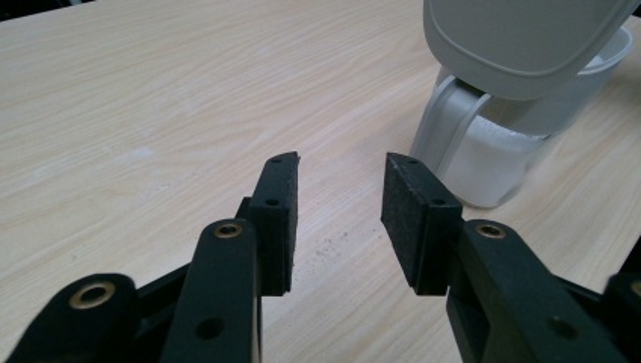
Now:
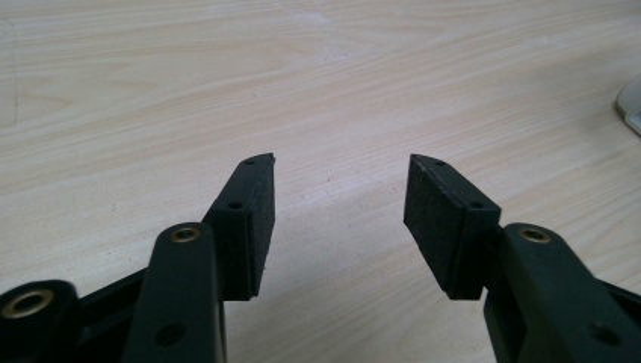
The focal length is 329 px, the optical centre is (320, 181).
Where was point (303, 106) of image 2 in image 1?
[122, 253]
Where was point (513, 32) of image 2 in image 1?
[328, 111]
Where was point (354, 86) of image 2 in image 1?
[174, 216]
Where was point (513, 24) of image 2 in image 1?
[328, 103]
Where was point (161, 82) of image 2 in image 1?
out of view
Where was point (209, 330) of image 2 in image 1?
on the gripper
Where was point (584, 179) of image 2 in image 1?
[385, 245]
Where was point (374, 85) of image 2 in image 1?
[193, 208]
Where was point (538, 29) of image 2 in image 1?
[351, 101]
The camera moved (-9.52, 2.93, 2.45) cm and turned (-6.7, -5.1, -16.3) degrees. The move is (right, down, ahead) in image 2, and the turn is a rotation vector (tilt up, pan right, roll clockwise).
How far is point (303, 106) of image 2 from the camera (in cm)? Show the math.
Same point in image 1: (122, 253)
Lens distortion: small
Without the rotation = (122, 253) rotated by (6.7, 5.1, 16.3) degrees = (155, 161)
Disparity in x = 155 - 303 = -148 px
Pixels from centre = 155 - 320 = -165 px
Depth = (focal length * move right - pixels from centre * move ahead) / disparity = (329 * (-9.52) - (-165) * 2.45) / (-148) = (-3132.08 - (-404.25)) / (-148) = -2727.83 / (-148) = 18.4 cm
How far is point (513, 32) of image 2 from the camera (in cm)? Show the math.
Same point in image 1: (328, 111)
Lens distortion: small
Without the rotation = (328, 111) rotated by (6.7, 5.1, 16.3) degrees = (384, 79)
Disparity in x = 384 - 513 = -129 px
Pixels from centre = 384 - 320 = 64 px
Depth = (focal length * move right - pixels from centre * move ahead) / disparity = (329 * (-9.52) - 64 * 2.45) / (-129) = (-3132.08 - 156.8) / (-129) = -3288.88 / (-129) = 25.5 cm
